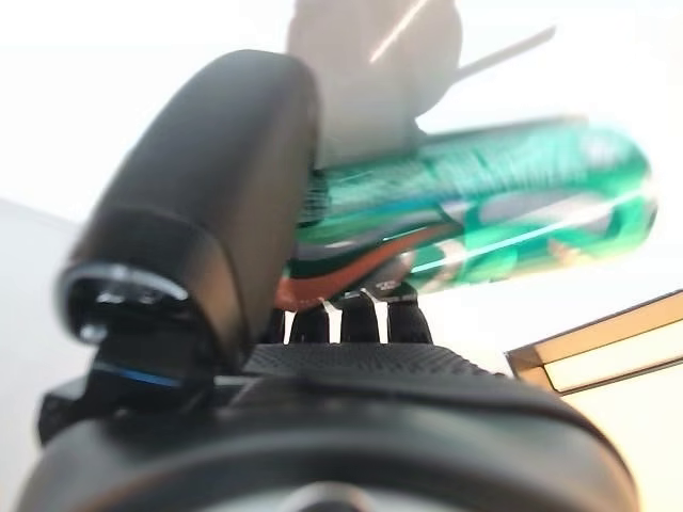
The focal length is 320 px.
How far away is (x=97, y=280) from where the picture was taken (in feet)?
0.145

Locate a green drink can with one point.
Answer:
[502,207]

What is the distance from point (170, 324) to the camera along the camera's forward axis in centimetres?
4.7

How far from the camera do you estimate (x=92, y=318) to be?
4.9 cm

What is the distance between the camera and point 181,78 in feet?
0.402

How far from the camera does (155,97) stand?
0.128 m

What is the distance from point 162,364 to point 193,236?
1.9 centimetres

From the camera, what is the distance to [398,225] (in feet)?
0.333

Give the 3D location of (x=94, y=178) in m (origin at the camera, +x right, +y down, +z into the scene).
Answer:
(-0.107, -0.037, 0.155)

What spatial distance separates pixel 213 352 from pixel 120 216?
2.4 centimetres

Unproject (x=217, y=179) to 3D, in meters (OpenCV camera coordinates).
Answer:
(-0.015, -0.012, 0.050)

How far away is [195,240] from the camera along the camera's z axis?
0.045 meters

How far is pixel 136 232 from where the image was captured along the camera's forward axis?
0.145ft

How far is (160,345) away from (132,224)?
18 millimetres
